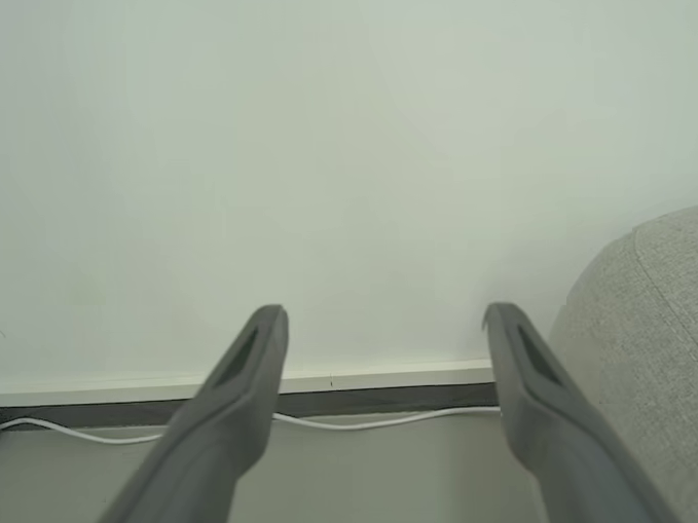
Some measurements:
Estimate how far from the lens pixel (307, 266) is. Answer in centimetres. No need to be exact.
49

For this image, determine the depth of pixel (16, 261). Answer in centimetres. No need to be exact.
51

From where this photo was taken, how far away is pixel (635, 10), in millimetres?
358

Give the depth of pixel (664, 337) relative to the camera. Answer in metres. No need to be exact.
0.21

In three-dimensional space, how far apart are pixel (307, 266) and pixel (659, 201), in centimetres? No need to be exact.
32

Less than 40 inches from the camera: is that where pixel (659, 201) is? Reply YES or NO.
YES

